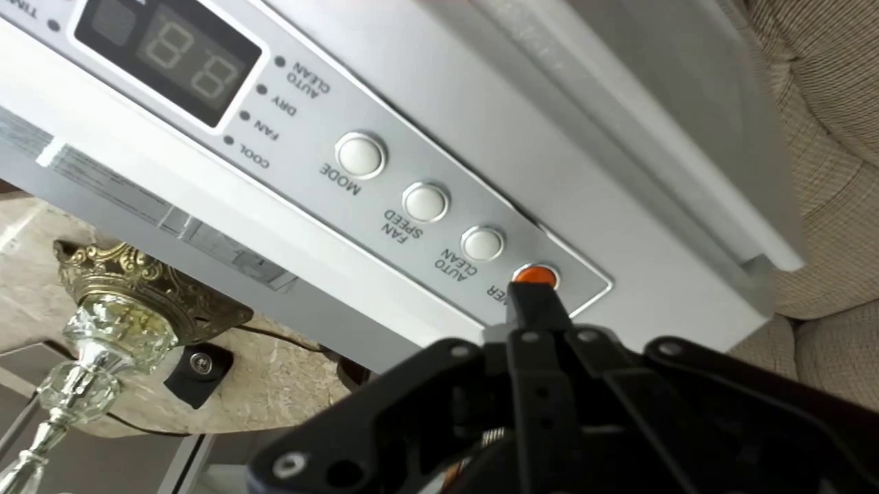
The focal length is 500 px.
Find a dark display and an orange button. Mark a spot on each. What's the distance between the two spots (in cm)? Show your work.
Dark display: at (175, 46), depth ~ 14.0 cm
Orange button: at (538, 269), depth ~ 18.5 cm
Difference in the image plane ~ 12.7 cm
Depth difference = 18.5 - 14.0 = 4.5 cm
Straight-line distance = sqrt(difference in the image plane**2 + depth difference**2) = sqrt(12.7**2 + 4.5**2) = 13.5 cm
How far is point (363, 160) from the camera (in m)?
0.16
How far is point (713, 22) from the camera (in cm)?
23.6
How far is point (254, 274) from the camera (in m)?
0.26
